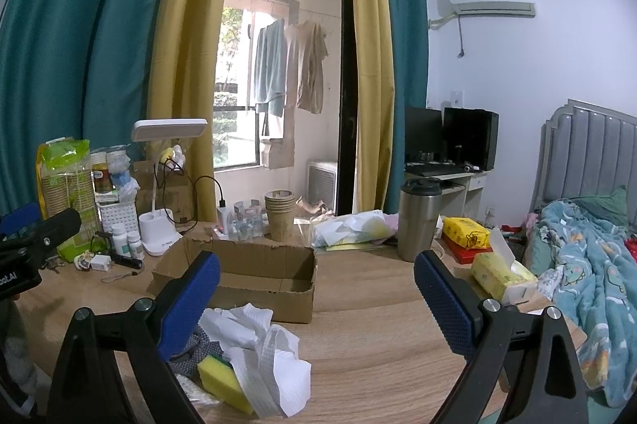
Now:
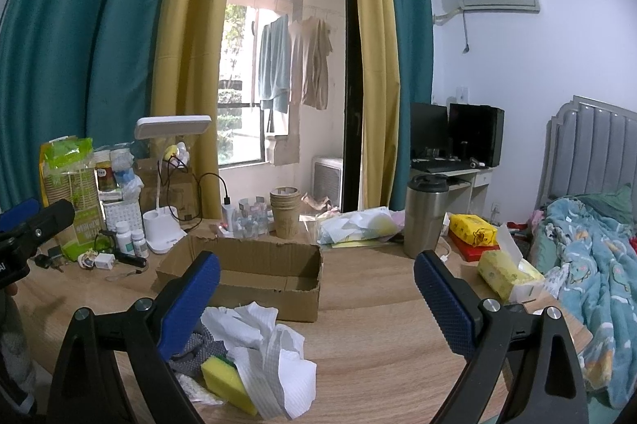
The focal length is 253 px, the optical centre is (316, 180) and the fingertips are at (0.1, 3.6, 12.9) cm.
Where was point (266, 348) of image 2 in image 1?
[261, 348]
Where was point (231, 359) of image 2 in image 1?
[227, 359]
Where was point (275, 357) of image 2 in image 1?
[270, 357]
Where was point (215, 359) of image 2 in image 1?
[211, 359]
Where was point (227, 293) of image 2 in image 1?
[223, 294]
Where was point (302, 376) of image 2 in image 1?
[297, 375]
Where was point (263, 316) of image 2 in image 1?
[258, 317]
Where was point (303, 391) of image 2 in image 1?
[298, 389]
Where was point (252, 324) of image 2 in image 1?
[247, 325]
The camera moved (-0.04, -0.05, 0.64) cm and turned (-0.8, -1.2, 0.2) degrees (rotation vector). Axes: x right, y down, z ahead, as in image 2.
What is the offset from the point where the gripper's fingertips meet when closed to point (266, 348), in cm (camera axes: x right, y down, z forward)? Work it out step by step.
Match in image 1: (261, 348)
Lens distortion: too large to triangulate
Depth by eye ≈ 19.0 cm
Right of the camera ≈ -4.5 cm
Down from the camera ≈ 15.4 cm
Offset = (right, down, depth) - fingertips = (-4.5, 15.4, 19.0) - (0.1, 3.6, 12.9) = (-4.6, 11.8, 6.1) cm
Would the fingertips close on that exact spot? no
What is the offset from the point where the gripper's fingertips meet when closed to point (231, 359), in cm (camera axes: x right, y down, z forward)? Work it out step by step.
Match in image 1: (227, 359)
Lens distortion: too large to triangulate
Depth by eye ≈ 19.8 cm
Right of the camera ≈ -8.6 cm
Down from the camera ≈ 18.2 cm
Offset = (right, down, depth) - fingertips = (-8.6, 18.2, 19.8) - (0.1, 3.6, 12.9) = (-8.7, 14.6, 6.9) cm
Would the fingertips close on that exact spot? no
